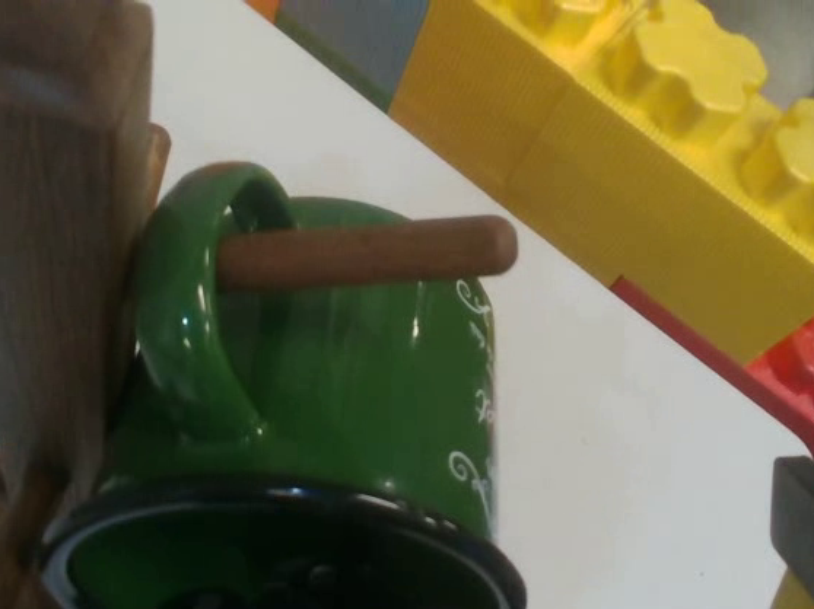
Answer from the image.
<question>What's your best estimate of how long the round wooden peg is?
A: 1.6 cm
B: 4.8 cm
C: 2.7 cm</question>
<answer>B</answer>
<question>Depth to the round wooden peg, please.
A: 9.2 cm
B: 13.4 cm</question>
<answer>B</answer>
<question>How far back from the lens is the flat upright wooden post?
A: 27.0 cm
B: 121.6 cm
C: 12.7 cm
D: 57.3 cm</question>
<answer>C</answer>
